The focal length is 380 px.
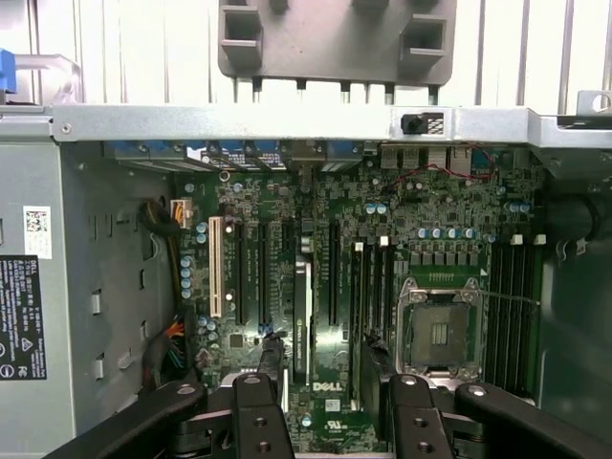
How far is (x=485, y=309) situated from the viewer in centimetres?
33.6

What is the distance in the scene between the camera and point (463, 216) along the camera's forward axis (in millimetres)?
329

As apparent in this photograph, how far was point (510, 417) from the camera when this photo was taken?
0.087 meters

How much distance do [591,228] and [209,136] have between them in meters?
0.282

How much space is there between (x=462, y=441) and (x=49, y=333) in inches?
7.62

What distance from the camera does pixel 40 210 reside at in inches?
7.17

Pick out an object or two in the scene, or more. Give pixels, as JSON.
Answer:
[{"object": "gpu", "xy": [303, 310]}]

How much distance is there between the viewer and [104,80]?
338 millimetres

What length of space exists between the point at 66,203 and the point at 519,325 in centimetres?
36.0

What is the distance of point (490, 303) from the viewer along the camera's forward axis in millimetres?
335

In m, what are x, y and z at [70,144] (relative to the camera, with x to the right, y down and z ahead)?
(-0.117, -0.045, 0.186)

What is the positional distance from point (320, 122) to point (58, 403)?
0.635ft

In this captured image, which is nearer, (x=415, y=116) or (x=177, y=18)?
(x=415, y=116)

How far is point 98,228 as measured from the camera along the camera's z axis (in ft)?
0.707

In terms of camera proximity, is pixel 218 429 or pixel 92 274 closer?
pixel 218 429

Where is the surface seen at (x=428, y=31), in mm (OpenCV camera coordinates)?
(100, -164, 302)

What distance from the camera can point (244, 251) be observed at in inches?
12.85

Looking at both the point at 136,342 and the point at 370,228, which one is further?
the point at 370,228
